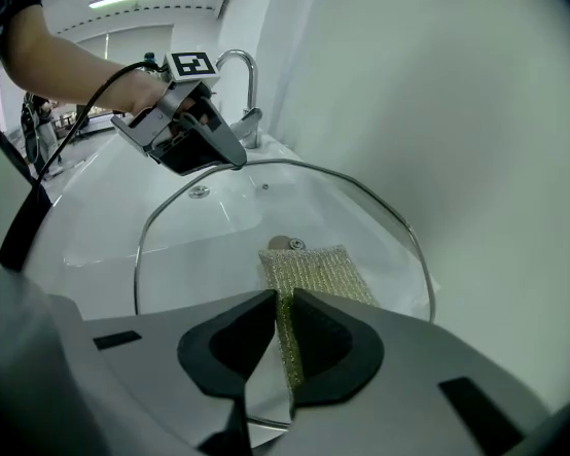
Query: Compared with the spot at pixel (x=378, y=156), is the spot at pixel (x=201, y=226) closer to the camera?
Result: No
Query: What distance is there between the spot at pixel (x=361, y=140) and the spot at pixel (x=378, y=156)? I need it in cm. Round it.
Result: 6 cm
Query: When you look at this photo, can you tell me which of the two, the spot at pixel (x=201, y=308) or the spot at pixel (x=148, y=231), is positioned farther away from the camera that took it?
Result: The spot at pixel (x=148, y=231)
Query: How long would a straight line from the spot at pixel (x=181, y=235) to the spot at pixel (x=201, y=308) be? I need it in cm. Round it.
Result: 31 cm
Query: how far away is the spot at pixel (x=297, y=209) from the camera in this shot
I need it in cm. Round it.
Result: 26 cm
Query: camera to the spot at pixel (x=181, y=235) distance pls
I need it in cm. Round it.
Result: 32 cm
